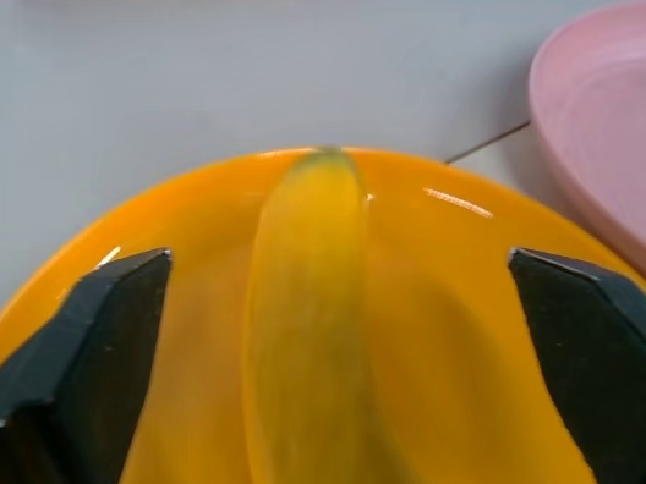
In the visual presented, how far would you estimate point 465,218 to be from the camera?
175 millimetres

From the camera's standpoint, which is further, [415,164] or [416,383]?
[415,164]

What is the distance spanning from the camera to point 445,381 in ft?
0.452

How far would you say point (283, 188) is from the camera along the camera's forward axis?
157mm

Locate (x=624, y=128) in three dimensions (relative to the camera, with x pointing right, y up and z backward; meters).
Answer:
(0.135, 0.051, -0.220)

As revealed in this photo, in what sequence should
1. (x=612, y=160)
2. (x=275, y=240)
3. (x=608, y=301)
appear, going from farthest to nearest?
(x=612, y=160), (x=275, y=240), (x=608, y=301)

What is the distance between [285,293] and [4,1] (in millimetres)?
331

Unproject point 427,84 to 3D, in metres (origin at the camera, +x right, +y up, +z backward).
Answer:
(0.055, 0.083, -0.255)

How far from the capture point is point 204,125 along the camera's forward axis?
0.766 ft

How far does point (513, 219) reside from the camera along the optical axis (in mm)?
171

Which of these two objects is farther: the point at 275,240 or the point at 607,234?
the point at 607,234

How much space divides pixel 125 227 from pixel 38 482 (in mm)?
108

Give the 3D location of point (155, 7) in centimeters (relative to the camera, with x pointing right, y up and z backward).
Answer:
(-11.0, 15.5, -31.2)

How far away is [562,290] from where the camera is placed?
0.088m

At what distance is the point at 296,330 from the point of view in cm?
12.4

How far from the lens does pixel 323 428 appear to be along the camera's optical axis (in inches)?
4.46

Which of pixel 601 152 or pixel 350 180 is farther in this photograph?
pixel 601 152

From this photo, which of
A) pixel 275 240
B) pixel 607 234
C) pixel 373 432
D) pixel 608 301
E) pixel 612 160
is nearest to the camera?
pixel 608 301

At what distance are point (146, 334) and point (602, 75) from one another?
0.252 meters

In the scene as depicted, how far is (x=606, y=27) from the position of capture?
9.82 inches

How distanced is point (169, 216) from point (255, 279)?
45 millimetres

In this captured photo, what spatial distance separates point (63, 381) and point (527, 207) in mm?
156

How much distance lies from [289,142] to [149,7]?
17.1cm
